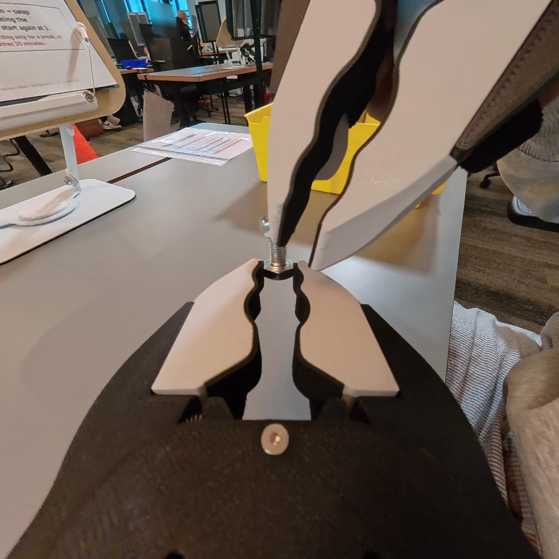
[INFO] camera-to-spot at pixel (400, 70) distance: 6.8 cm
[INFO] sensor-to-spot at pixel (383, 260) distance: 27.0 cm
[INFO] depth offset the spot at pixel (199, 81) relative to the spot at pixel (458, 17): 195.9 cm
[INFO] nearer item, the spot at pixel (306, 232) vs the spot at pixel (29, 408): the spot at pixel (29, 408)
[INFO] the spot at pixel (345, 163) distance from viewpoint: 33.5 cm
